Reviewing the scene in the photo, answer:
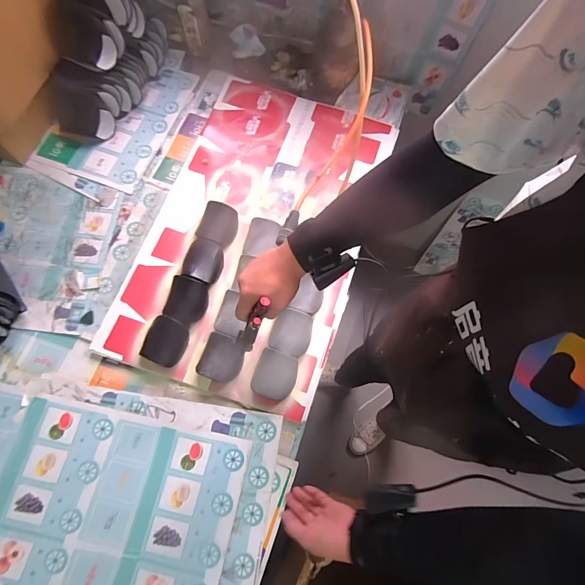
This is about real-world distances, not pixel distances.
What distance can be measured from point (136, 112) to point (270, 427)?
88.5 cm

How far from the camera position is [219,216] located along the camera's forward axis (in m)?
0.778

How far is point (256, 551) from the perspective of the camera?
55.8 cm

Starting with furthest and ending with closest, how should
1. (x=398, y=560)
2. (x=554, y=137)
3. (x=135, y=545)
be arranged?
(x=135, y=545), (x=398, y=560), (x=554, y=137)

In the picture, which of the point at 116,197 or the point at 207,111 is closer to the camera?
the point at 116,197

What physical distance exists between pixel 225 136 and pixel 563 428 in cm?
92.6

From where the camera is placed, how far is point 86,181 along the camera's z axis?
2.860ft

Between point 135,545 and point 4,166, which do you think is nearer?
point 135,545

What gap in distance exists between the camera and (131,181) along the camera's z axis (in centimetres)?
87.1

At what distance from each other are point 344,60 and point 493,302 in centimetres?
82.5

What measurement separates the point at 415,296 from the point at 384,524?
348 mm

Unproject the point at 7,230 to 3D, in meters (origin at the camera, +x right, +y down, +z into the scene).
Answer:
(-0.671, -0.135, 0.827)

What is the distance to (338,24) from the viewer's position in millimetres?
842

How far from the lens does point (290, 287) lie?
1.613 ft

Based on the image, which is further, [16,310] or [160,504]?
[16,310]

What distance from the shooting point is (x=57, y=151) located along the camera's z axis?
91.6 centimetres

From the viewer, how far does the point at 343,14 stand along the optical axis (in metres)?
0.821

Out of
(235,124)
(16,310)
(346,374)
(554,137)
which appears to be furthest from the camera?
(346,374)

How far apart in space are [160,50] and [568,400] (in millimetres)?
1184

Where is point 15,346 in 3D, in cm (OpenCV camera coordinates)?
(-58.8, 12.4, 71.3)

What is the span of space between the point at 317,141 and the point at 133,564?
1015 mm

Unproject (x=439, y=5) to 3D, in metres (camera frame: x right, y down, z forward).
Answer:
(0.355, -0.674, 0.882)

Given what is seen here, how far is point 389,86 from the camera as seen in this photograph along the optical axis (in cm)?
100.8
